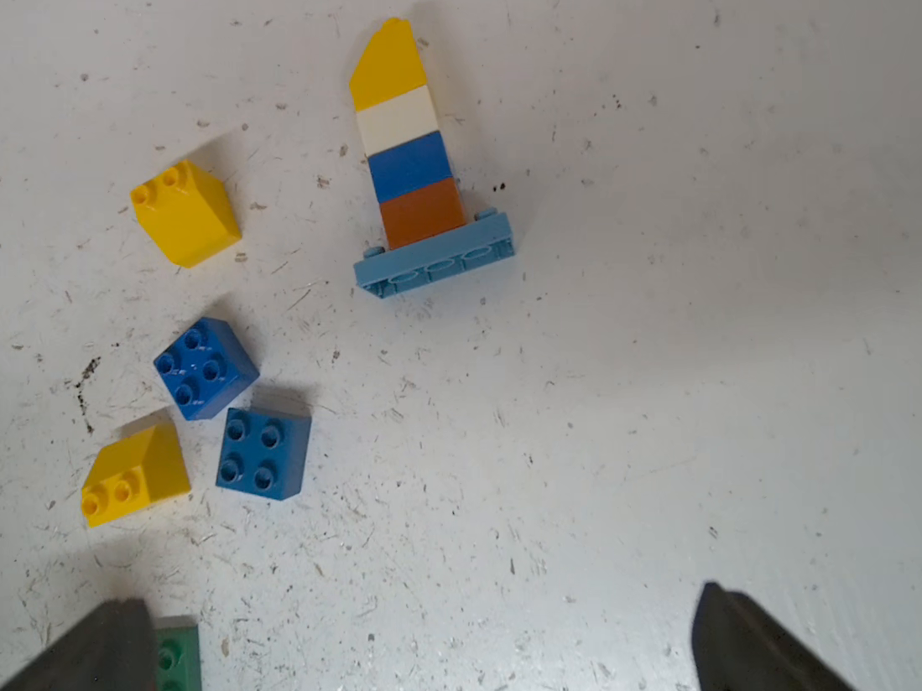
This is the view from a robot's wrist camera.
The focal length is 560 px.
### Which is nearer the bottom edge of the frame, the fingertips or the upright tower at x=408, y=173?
The fingertips

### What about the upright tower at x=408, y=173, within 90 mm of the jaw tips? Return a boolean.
False

